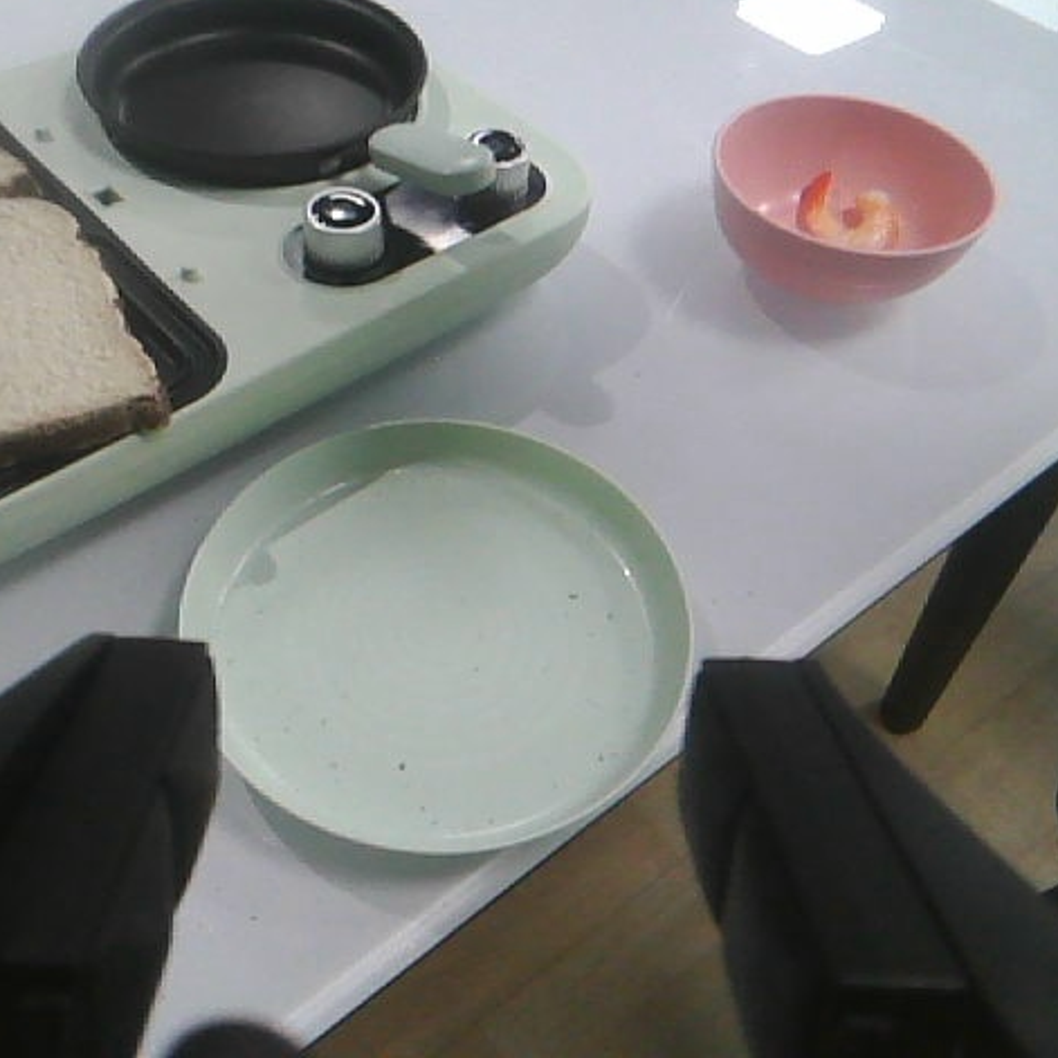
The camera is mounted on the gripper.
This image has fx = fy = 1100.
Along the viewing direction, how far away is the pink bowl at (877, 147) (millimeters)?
Close to 578 mm.
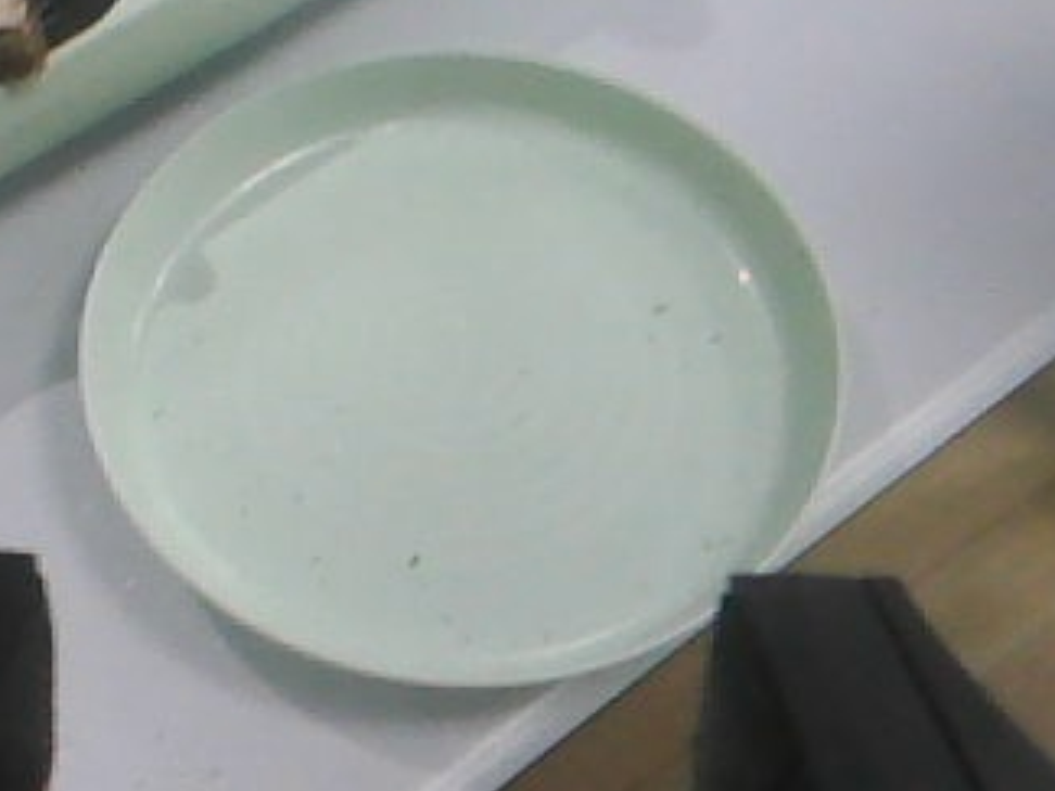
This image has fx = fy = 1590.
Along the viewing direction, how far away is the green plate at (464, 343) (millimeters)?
Close to 404 mm.
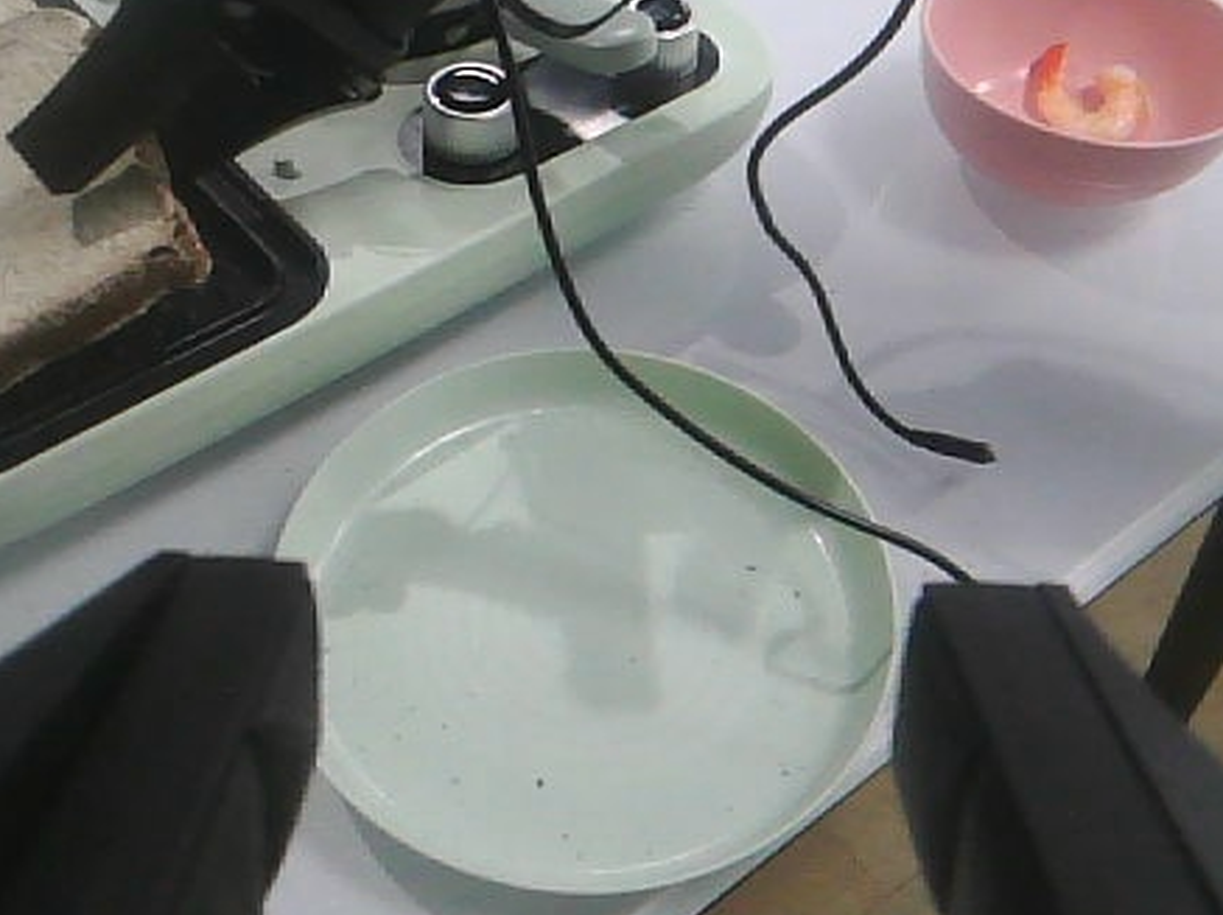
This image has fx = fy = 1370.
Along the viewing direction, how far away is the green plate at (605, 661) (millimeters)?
Close to 404 mm.
